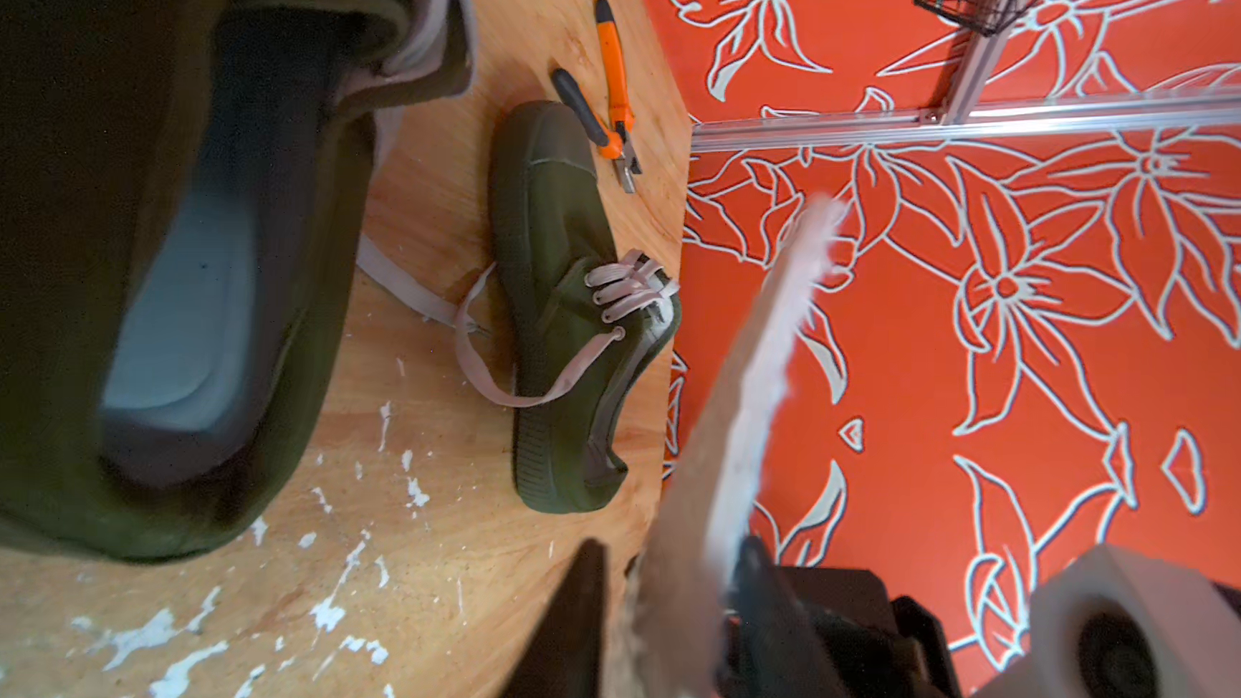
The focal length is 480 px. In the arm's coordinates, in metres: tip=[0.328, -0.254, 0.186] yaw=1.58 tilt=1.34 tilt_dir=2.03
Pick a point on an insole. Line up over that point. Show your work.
Insole: pixel (203, 332)
Spot straight below the gripper: (233, 493)
Gap right in the image ≈ 0.010 m (as if seen from straight overhead; perspective puts the point's pixel left of the landing spot)
Gap up in the image ≈ 0.038 m
Image right, in the arm's axes = (cos(yaw), sin(yaw)) = (cos(1.58), sin(1.58)) = (-0.009, 1.000)
Image up, in the arm's axes = (-sin(yaw), cos(yaw)) = (-1.000, -0.009)
Move = gap right · image right + gap up · image up = 0.010 · (-0.009, 1.000) + 0.038 · (-1.000, -0.009) = (-0.038, 0.010) m
Goal = tip + move = (0.328, -0.254) + (-0.038, 0.010) = (0.290, -0.244) m
Distance to move = √((-0.038)² + 0.010²) = 0.039 m
Lined up before the move (within 0.02 m)? 0.039 ≥ 0.02, so no
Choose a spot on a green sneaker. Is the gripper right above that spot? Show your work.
Green sneaker: pixel (595, 305)
Spot straight below the gripper: (233, 493)
Gap right in the image ≈ 0.185 m
Gap up in the image ≈ 0.033 m
Image right, in the arm's axes = (cos(yaw), sin(yaw)) = (cos(1.58), sin(1.58)) = (-0.009, 1.000)
Image up, in the arm's axes = (-sin(yaw), cos(yaw)) = (-1.000, -0.009)
Move = gap right · image right + gap up · image up = 0.185 · (-0.009, 1.000) + 0.033 · (-1.000, -0.009) = (-0.035, 0.185) m
Goal = tip + move = (0.328, -0.254) + (-0.035, 0.185) = (0.293, -0.069) m
Distance to move = √((-0.035)² + 0.185²) = 0.188 m
Lined up (within 0.02 m)? 0.188 ≥ 0.02, so no
